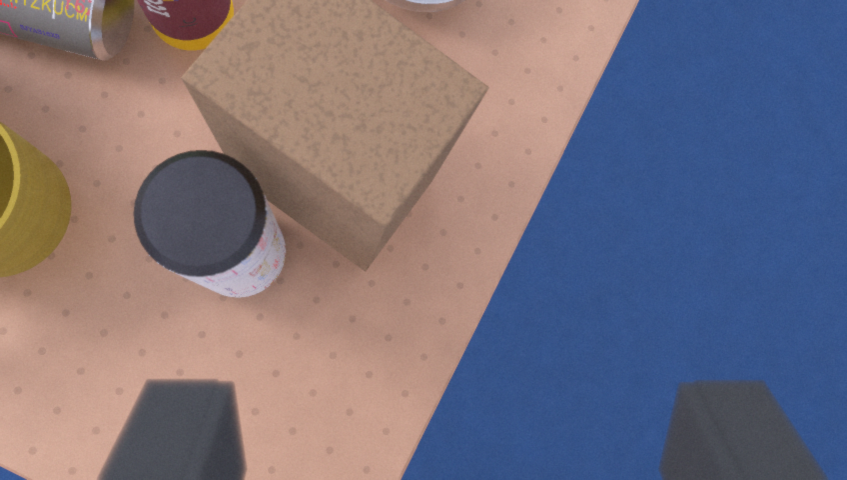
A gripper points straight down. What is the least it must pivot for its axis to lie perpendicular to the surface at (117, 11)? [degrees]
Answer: 90 degrees
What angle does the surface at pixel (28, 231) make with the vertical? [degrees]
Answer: 1 degree
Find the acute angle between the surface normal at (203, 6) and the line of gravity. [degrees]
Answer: 90 degrees
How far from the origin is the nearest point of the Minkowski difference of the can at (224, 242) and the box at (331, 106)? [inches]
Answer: 0.3 in
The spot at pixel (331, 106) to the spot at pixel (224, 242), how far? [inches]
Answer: 2.8 in
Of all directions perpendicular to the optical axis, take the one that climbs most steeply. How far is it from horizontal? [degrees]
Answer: 11 degrees
